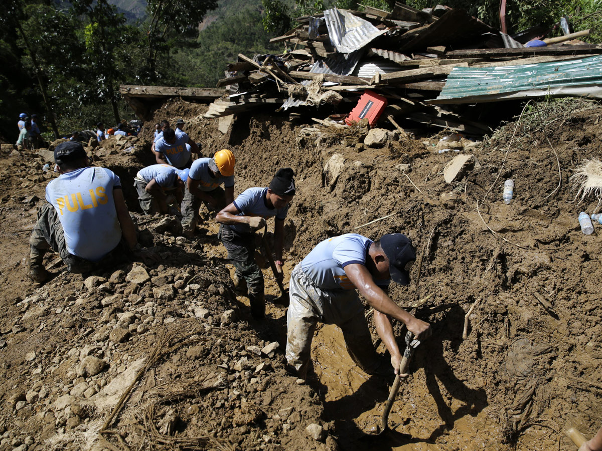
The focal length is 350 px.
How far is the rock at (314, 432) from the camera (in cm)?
227.0
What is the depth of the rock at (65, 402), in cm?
235.5
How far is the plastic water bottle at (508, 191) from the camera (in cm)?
362.3
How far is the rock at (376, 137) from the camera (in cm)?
530.5
